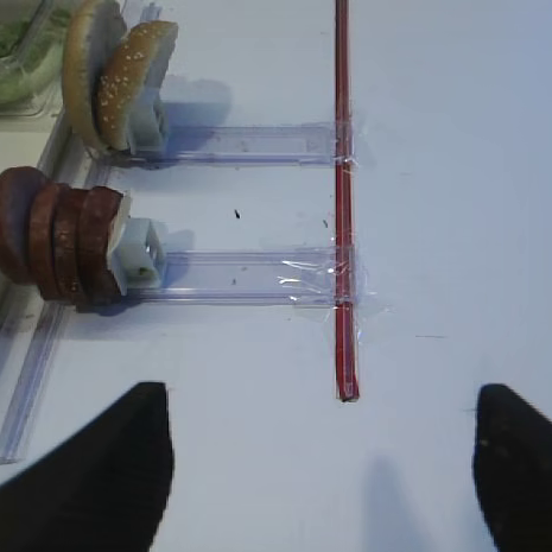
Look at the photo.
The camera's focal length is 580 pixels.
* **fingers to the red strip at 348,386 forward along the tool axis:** 0.161m
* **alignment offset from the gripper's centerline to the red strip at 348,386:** Right: 0.014m, down: 0.096m
